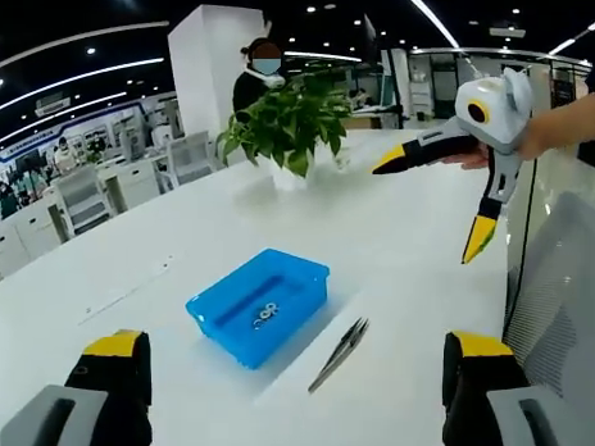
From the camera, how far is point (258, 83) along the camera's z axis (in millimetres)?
1444

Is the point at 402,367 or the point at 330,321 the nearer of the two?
the point at 402,367

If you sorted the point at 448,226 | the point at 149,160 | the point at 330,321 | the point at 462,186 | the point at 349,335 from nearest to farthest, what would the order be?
the point at 349,335 < the point at 330,321 < the point at 448,226 < the point at 462,186 < the point at 149,160

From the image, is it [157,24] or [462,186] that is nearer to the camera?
[462,186]

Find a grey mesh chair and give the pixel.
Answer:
(577, 315)

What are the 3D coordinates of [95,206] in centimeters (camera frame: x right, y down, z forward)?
(-183.0, -13.1, 195.9)

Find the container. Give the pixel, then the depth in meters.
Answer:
[259,303], 0.383 meters

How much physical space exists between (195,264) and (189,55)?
3.583m

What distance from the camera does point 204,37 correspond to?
2.623m

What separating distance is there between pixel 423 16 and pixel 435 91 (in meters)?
1.638

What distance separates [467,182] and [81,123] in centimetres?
653.8

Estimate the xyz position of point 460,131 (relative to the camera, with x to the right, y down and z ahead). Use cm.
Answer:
(18.6, -10.2, 25.4)

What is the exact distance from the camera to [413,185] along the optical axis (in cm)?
71.2

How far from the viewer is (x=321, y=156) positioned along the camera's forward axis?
1.179m

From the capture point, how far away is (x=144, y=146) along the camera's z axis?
9.751ft

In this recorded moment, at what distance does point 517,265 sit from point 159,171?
2922mm

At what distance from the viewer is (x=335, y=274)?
1.381 feet

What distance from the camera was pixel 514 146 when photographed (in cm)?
20.4

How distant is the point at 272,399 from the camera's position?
0.783ft
